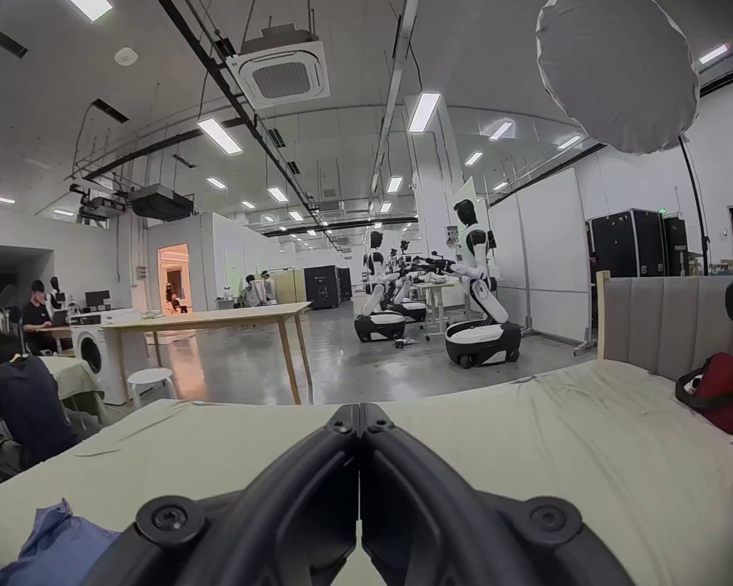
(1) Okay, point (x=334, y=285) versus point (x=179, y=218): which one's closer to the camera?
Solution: point (x=179, y=218)
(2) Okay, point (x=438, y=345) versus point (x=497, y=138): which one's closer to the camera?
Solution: point (x=438, y=345)
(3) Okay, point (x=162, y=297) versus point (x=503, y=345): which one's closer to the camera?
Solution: point (x=503, y=345)
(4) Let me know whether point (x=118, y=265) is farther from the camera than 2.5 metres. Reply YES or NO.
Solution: YES
